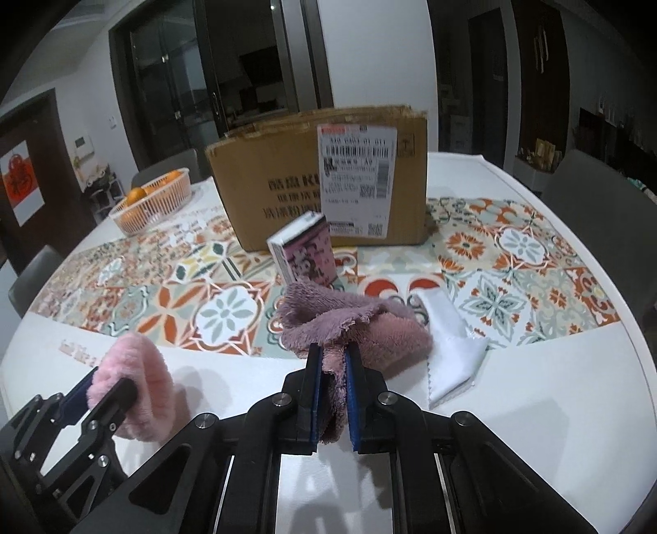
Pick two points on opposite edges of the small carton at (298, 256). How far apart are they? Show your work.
Real size ≈ 5.4 cm
Endpoints: (277, 266), (330, 242)
Size in pixels = √((330 − 277)² + (266 − 242)²) = 58 px
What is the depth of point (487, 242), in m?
0.28
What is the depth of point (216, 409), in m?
0.17
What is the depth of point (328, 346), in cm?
12.7
